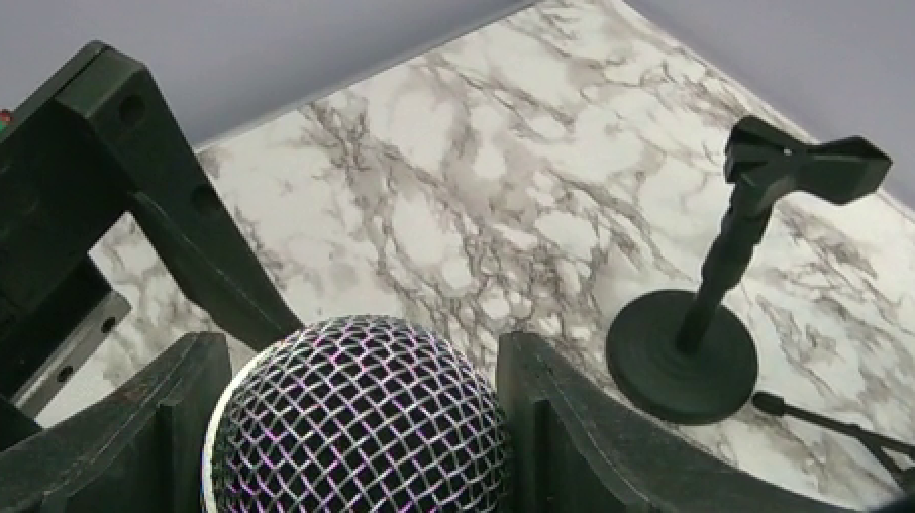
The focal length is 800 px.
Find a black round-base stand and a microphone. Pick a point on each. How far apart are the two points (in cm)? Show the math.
Black round-base stand: at (673, 384), depth ≈ 56.7 cm
Microphone: at (356, 459), depth ≈ 11.0 cm
Difference in the image plane ≈ 21.4 cm
Depth difference = 56.7 − 11.0 = 45.7 cm
Distance = √(difference in the image plane² + depth difference²) = √(21.4² + 45.7²) = 50.5 cm
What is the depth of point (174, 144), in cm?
20.7
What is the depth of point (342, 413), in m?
0.114
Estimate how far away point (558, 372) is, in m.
0.116
